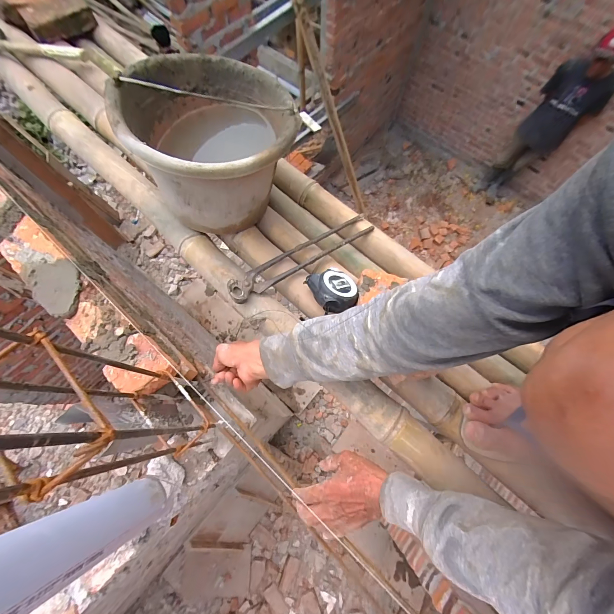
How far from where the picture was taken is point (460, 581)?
0.315 m

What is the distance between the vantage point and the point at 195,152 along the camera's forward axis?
2.067 ft

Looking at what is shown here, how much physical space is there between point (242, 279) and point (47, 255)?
1.217 ft

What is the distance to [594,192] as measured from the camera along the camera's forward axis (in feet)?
0.579

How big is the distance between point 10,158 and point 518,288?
1774 millimetres

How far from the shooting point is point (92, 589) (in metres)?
0.481

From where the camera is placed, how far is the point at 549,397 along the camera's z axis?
0.155 m

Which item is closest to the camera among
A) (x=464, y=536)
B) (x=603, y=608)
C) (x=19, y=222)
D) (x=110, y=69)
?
(x=603, y=608)

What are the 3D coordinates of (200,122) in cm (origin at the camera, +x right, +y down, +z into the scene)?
(-21.7, -37.7, 58.2)

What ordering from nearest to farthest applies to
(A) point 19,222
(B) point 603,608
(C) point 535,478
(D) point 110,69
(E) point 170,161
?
1. (B) point 603,608
2. (E) point 170,161
3. (C) point 535,478
4. (A) point 19,222
5. (D) point 110,69

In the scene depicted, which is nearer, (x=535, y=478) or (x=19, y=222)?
(x=535, y=478)

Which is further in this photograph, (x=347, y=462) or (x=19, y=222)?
(x=19, y=222)

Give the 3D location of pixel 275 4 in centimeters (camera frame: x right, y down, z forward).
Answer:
(-21.0, -202.0, 190.4)

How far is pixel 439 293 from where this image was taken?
27.8 centimetres

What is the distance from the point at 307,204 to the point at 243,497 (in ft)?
7.021

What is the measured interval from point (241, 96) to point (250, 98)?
0.068ft

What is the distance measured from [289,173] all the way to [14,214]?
0.558m

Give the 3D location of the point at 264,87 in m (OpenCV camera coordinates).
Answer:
(-0.079, -0.407, 0.527)

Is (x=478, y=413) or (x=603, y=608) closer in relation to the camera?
(x=603, y=608)

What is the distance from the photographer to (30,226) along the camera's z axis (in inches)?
21.88

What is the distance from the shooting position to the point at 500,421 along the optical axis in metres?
0.427

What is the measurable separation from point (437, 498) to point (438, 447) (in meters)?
0.094

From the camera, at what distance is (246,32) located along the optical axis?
1.889 metres
